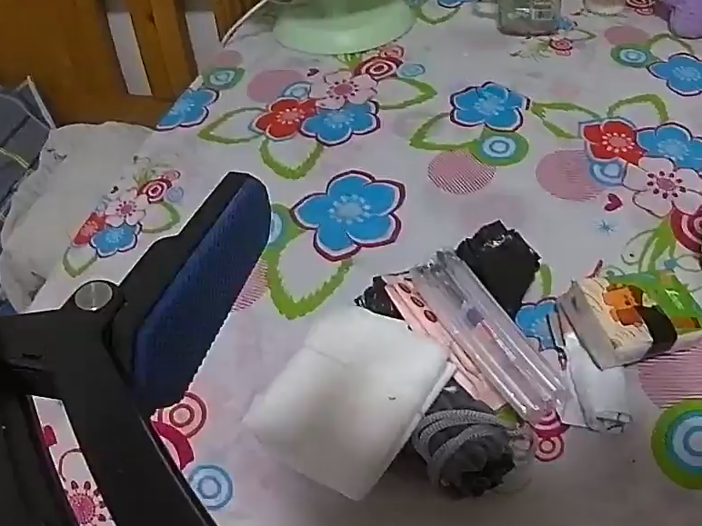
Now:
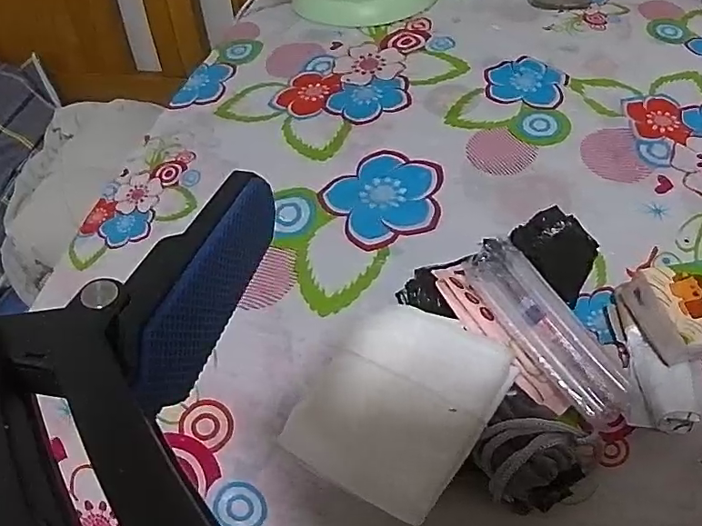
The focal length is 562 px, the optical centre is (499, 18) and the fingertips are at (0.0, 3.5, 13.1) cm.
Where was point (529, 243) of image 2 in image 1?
[474, 255]
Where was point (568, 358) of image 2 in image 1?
[504, 358]
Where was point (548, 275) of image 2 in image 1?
[489, 283]
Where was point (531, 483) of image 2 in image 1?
[462, 468]
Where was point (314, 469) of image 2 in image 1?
[273, 452]
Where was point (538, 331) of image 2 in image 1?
[477, 333]
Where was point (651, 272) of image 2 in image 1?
[587, 282]
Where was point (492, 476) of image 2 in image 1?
[429, 461]
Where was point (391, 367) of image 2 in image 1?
[342, 360]
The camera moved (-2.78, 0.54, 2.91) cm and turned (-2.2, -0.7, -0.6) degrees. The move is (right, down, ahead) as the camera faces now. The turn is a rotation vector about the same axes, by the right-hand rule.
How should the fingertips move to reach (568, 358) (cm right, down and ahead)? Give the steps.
Same point in image 1: (504, 358)
Lens distortion: too large to triangulate
Estimated depth ~ 21.9 cm
Right of the camera ~ 3.1 cm
Down from the camera ~ 15.3 cm
From the fingertips = (right, down, depth) - fingertips = (3.1, 15.3, 21.9) - (0.0, 3.5, 13.1) = (3.1, 11.8, 8.8) cm
Would the fingertips close on that exact spot? no
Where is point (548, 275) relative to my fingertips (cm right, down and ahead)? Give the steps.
Same point in image 1: (489, 283)
Lens distortion: too large to triangulate
Estimated depth ~ 27.7 cm
Right of the camera ~ 2.6 cm
Down from the camera ~ 13.7 cm
From the fingertips = (right, down, depth) - fingertips = (2.6, 13.7, 27.7) - (0.0, 3.5, 13.1) = (2.6, 10.2, 14.6) cm
Would the fingertips close on that exact spot? no
